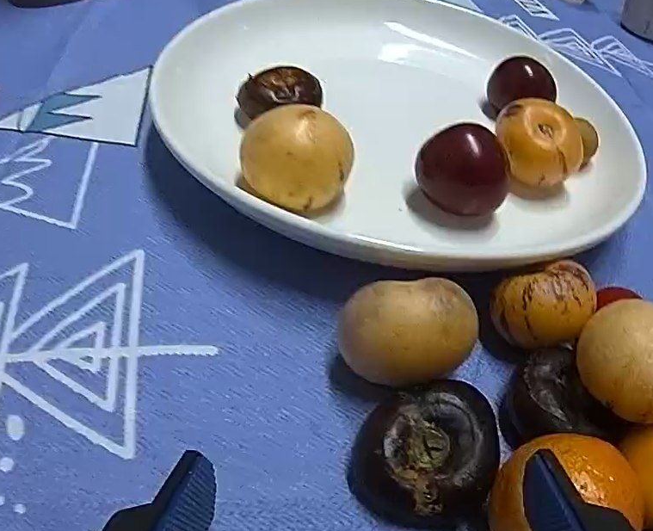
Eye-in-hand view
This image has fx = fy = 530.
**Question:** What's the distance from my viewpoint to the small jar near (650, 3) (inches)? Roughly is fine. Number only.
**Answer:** 18

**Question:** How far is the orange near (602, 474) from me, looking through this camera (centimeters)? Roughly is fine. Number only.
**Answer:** 12

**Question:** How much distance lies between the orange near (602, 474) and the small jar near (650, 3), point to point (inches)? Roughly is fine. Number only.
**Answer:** 23

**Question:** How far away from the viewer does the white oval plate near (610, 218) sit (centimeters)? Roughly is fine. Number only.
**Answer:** 20

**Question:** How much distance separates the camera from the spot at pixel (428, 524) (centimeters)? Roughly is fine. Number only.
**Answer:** 15

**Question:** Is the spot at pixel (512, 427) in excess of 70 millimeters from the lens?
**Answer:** Yes.

